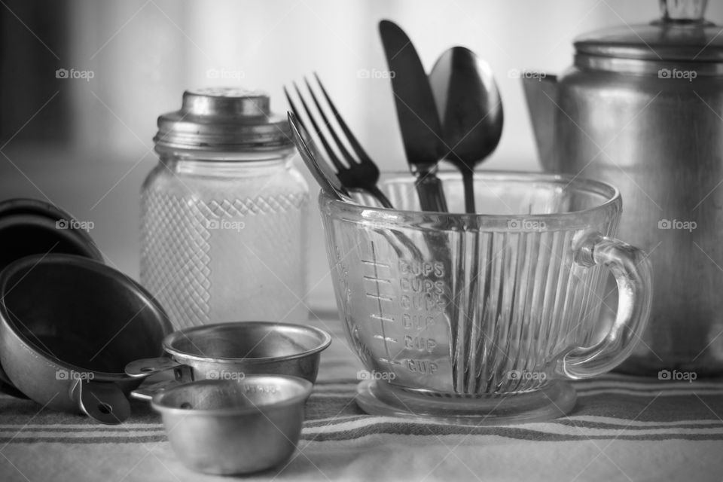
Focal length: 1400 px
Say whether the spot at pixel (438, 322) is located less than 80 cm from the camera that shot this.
yes

